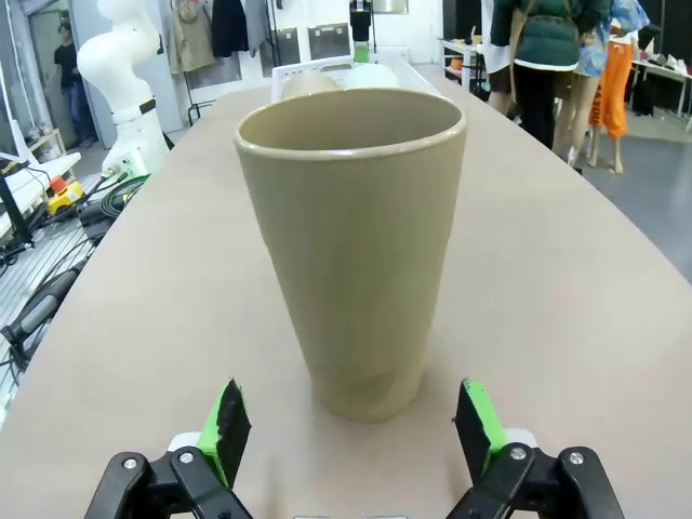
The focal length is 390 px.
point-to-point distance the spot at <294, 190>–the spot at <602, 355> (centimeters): 23.2
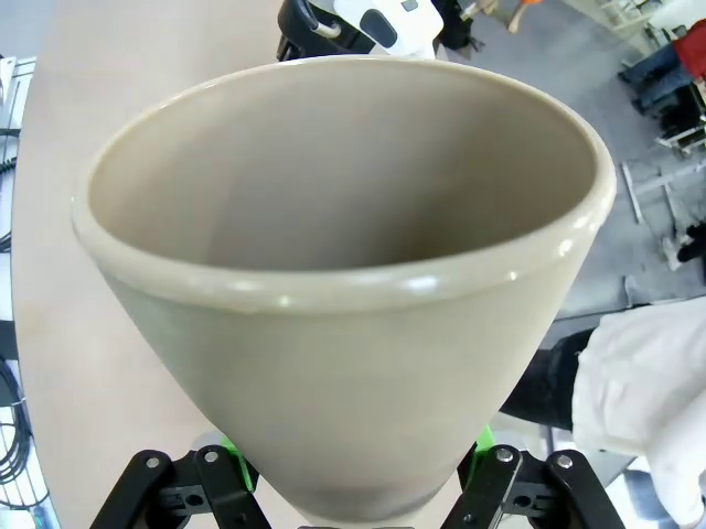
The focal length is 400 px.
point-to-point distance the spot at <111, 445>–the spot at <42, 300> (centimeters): 19.2
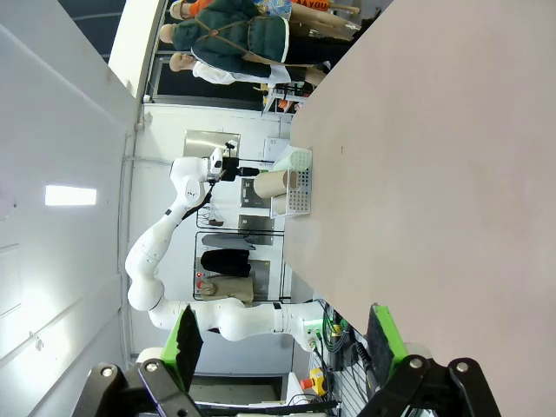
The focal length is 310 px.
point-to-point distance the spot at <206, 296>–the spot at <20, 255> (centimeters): 259.1
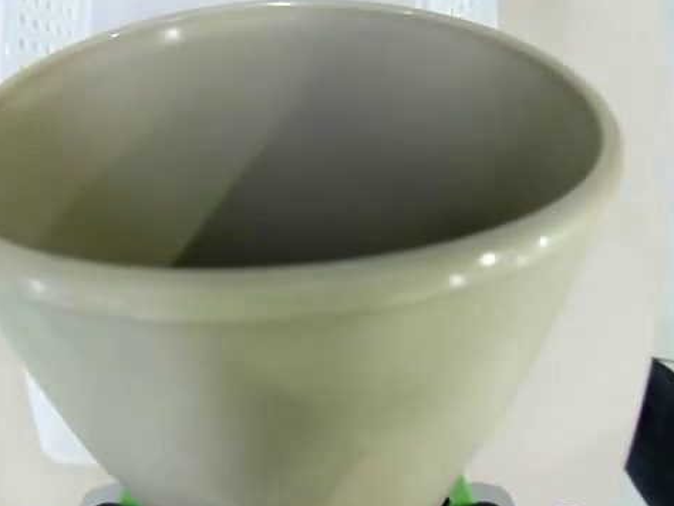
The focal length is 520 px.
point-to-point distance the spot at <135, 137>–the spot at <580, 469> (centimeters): 35.6
